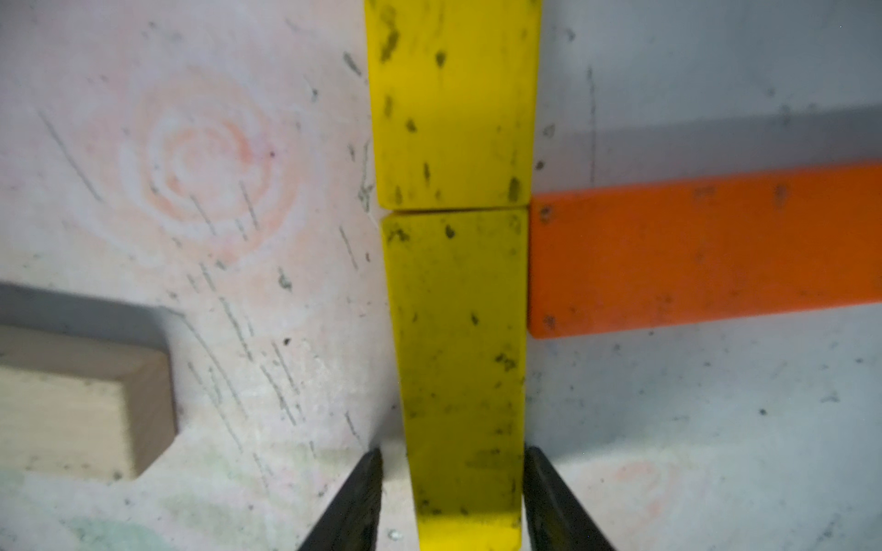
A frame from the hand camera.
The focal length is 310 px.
**How should I move — left/right, up/down — so the gripper aims at the flat orange wooden plank at (692, 252), in centimetres?**
right 5.0 and up 6.5

**How much higher or lower than the tool line is the flat yellow wooden plank at (458, 334), as seen by the wrist camera, in centimetres?**
up 4.8

